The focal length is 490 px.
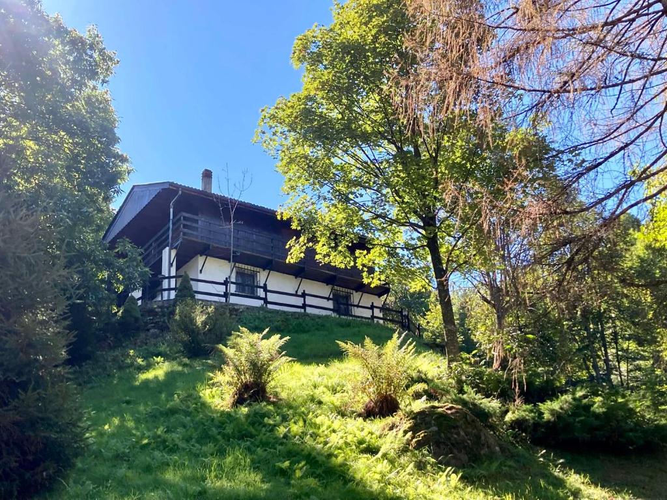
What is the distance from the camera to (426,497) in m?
5.86

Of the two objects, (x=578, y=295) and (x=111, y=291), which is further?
(x=111, y=291)

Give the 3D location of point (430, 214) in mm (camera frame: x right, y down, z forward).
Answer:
(2380, -873, 12047)

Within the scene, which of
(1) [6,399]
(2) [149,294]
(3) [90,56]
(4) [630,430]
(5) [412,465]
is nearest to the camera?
(1) [6,399]

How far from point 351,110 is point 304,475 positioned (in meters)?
9.28

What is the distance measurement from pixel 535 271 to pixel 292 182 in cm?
926

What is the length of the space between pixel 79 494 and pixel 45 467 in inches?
21.3

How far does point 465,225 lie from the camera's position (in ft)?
26.6

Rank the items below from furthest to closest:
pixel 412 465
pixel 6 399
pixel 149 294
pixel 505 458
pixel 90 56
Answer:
pixel 149 294
pixel 90 56
pixel 505 458
pixel 412 465
pixel 6 399

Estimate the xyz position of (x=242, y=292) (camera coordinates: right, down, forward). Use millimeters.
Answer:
(-4393, 2062, 23672)

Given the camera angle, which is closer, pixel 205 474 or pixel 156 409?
pixel 205 474

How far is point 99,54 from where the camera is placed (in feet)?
58.0

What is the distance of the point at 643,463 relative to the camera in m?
9.79

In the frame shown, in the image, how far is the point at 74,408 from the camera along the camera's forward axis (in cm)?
593

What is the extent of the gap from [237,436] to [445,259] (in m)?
7.79

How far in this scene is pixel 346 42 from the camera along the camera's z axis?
12.4 metres

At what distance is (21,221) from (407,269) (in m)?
9.38

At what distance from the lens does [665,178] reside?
7496mm

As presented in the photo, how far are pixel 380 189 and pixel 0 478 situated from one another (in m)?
9.93

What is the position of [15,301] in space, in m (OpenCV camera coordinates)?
(-3.78, 0.62, 5.82)

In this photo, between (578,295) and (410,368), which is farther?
(410,368)

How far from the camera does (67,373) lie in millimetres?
6426

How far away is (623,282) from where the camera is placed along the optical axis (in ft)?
18.9
